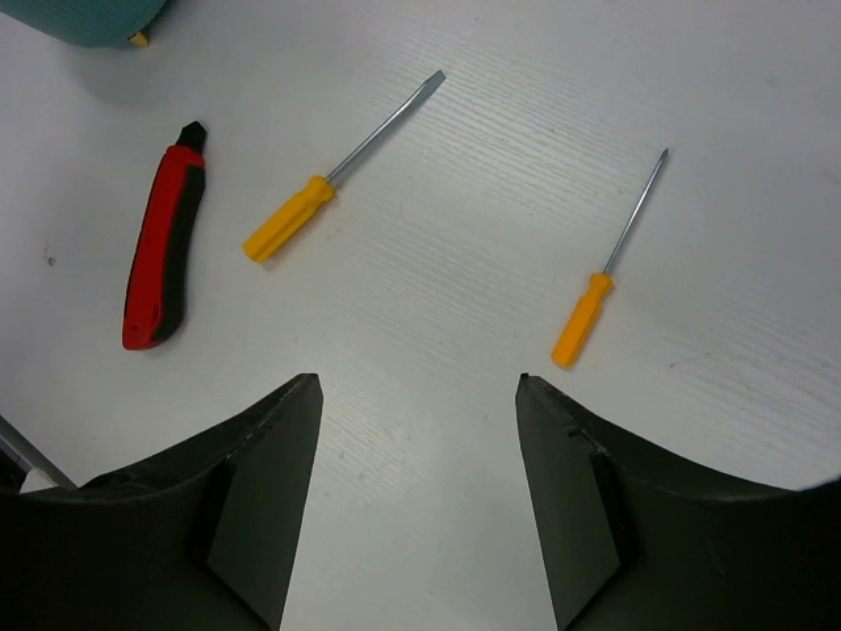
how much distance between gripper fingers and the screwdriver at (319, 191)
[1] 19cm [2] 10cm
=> [1]
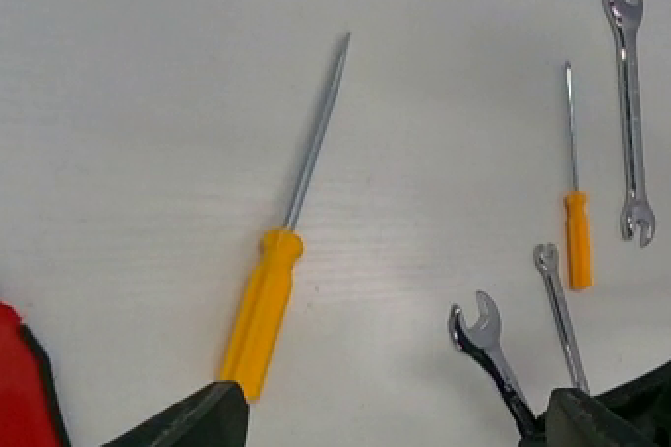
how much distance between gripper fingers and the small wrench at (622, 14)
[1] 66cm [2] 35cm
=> [2]
